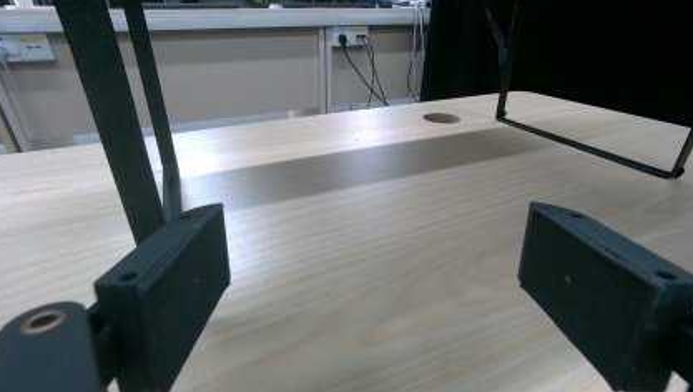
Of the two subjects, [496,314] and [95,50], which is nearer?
[95,50]

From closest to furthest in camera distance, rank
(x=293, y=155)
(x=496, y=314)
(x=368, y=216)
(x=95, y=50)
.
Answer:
(x=95, y=50), (x=496, y=314), (x=368, y=216), (x=293, y=155)

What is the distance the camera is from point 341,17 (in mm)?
1324

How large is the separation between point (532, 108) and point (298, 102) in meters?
1.03

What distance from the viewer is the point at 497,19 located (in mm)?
1147

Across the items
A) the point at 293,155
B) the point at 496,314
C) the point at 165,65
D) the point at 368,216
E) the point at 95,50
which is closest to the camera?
the point at 95,50

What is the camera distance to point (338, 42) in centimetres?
136.8

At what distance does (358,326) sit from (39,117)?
1.44m

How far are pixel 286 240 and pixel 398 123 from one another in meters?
0.30

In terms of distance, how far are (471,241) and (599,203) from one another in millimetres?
138

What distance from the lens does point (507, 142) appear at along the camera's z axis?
448 millimetres

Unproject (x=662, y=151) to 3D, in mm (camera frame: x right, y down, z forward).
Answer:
(362, -51, 413)

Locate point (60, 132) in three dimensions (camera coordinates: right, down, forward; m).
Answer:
(-0.967, -0.217, 1.199)

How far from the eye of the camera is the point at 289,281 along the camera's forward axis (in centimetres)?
21.9

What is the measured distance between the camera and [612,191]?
0.33 m

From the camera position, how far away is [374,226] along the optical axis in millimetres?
274

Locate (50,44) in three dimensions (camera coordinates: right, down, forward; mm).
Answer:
(-913, -470, 1093)

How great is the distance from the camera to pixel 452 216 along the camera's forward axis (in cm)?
28.7

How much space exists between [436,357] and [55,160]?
0.46 m

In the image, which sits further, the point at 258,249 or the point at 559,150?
the point at 559,150

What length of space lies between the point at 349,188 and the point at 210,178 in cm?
13.6

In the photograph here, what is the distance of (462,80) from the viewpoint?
1.24 metres
